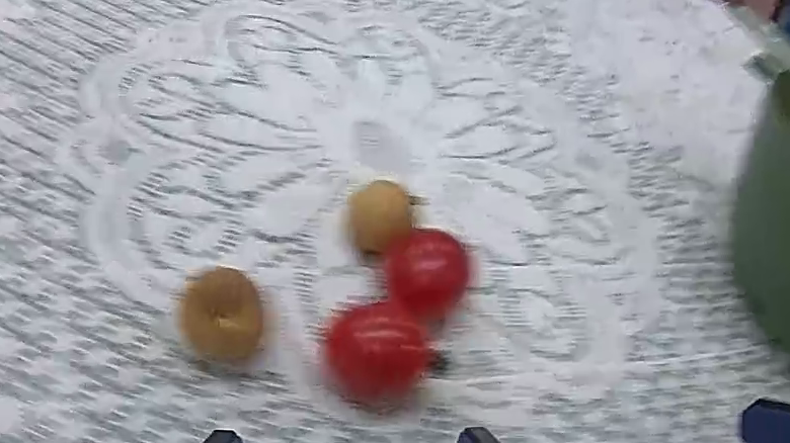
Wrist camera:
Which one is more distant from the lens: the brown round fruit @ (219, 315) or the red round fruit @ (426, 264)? red round fruit
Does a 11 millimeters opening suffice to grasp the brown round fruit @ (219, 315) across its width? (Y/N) N
